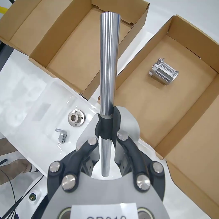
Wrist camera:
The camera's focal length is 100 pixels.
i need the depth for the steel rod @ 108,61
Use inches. Around 3.7 inches
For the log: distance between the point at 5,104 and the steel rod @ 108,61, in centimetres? Around 49.3 centimetres
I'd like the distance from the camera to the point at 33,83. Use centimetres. Around 35.7 centimetres
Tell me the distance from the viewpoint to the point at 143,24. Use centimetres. Around 30.3 centimetres
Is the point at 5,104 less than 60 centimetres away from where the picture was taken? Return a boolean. True
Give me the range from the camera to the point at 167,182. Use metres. Around 0.283 metres
